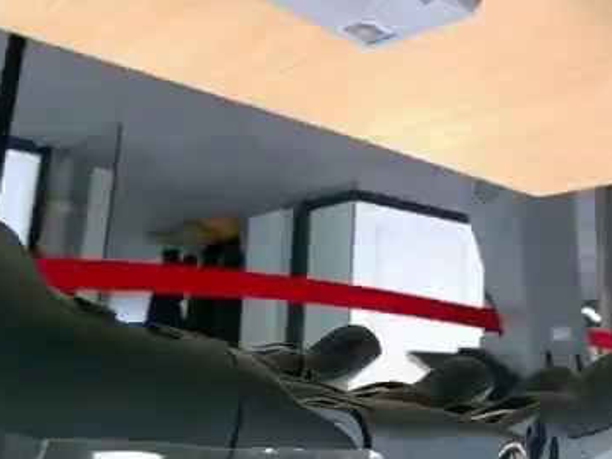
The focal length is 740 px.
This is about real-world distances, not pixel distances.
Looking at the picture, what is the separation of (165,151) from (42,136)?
467 mm

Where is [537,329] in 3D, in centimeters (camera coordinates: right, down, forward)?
(49.7, 22.0, 155.2)

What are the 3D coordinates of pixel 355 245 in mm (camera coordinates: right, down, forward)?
(256, 80, 3725)

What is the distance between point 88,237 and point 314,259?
1.144 m

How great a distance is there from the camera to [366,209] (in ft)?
12.402

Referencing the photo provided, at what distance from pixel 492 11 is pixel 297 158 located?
2.961m

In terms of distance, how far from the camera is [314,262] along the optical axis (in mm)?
3965

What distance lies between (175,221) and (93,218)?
3.667 ft

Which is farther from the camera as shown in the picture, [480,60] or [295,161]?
[295,161]

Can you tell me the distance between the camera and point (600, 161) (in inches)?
26.39

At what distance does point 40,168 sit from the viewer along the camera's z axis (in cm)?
337.8

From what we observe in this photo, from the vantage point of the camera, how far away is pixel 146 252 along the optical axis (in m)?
4.405

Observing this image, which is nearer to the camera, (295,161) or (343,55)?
(343,55)

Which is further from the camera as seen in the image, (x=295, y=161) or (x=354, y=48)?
(x=295, y=161)

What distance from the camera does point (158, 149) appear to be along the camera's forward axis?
3.366m

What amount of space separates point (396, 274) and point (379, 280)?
109 mm

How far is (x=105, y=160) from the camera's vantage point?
10.848 ft

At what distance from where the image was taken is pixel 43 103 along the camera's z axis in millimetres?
2940

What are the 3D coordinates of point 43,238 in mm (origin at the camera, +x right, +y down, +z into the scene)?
(-1038, 33, 3328)

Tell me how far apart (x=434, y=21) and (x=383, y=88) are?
168 millimetres

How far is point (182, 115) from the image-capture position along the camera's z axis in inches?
115.90
